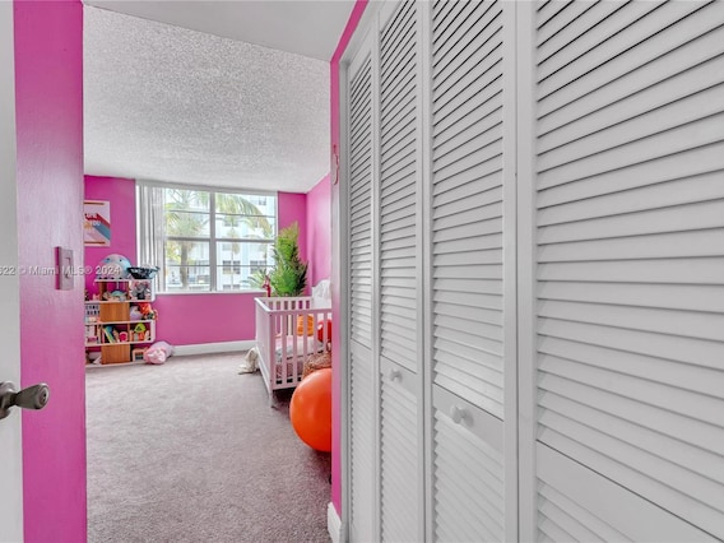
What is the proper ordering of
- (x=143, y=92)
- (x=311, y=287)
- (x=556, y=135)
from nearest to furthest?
(x=556, y=135) < (x=143, y=92) < (x=311, y=287)

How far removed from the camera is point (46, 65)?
0.93 m

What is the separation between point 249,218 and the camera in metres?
5.54

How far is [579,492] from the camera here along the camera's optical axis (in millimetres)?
540

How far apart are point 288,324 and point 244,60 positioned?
7.22 feet

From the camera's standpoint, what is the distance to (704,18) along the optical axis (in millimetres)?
396

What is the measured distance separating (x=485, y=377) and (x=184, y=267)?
5277 millimetres

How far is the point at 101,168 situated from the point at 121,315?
71.3 inches

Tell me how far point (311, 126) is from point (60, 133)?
7.51ft

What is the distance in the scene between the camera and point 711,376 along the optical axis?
39 cm

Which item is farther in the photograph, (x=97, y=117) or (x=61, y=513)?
(x=97, y=117)

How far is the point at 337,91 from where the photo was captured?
1.61 metres

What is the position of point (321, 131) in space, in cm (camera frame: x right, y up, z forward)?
(-36, 125, 324)

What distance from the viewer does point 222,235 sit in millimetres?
5391

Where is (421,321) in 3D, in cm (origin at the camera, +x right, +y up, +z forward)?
(16, -13, 96)

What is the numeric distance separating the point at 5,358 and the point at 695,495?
1.02 metres

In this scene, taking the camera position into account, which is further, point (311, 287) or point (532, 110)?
point (311, 287)

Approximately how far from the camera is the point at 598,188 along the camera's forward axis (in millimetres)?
513

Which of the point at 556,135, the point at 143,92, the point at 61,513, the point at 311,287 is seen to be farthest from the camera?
the point at 311,287

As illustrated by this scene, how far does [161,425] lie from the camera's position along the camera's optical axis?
2828 mm

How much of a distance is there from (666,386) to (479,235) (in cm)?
40

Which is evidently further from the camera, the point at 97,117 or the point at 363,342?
the point at 97,117

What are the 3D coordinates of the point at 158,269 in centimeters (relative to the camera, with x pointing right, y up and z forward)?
(-279, 2, 497)
